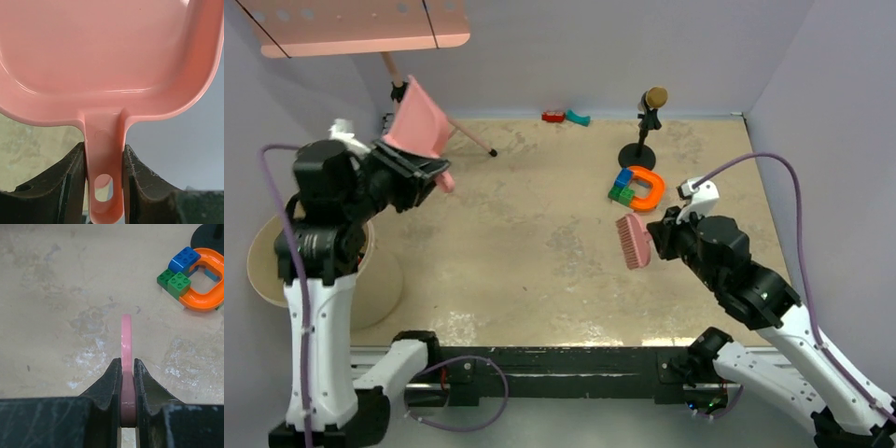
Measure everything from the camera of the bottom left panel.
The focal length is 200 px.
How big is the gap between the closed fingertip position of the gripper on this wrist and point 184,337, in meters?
0.283

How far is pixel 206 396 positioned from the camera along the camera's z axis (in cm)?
35.0

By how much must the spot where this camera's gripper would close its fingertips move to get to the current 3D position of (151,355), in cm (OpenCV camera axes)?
(6.9, 1.1, 25.3)

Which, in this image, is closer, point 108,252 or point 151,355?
point 151,355

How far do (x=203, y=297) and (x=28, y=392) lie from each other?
406mm

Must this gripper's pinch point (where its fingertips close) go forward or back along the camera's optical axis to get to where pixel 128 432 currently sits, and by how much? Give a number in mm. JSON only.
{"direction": "back", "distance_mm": 64}

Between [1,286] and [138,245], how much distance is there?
37.2cm

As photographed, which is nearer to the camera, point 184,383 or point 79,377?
point 184,383

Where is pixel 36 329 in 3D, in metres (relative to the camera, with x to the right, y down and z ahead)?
(-0.174, -0.015, 0.486)

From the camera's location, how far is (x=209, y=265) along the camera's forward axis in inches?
15.67

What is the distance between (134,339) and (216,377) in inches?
6.77

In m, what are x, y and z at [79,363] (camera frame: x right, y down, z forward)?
(-0.067, 0.058, 0.432)

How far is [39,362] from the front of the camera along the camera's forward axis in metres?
0.455

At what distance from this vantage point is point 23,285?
54.1cm

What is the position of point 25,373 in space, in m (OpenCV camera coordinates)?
(-0.187, 0.081, 0.455)

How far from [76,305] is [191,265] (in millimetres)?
267

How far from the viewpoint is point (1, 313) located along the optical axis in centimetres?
52.7

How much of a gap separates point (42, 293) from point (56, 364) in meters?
0.188

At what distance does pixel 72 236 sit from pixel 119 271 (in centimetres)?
18.5

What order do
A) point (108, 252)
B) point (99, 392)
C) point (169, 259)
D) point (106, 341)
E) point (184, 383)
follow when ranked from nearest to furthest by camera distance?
point (99, 392) < point (184, 383) < point (106, 341) < point (169, 259) < point (108, 252)

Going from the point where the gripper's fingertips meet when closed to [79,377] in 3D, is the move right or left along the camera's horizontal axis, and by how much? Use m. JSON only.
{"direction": "left", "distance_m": 0.076}

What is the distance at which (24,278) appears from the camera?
0.548 m

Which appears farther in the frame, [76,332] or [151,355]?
[76,332]

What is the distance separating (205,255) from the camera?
41.1 centimetres

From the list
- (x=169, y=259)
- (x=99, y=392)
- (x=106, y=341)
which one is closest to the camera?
(x=99, y=392)

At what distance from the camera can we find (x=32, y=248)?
57.8cm

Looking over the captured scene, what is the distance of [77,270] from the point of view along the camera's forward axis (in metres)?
0.516
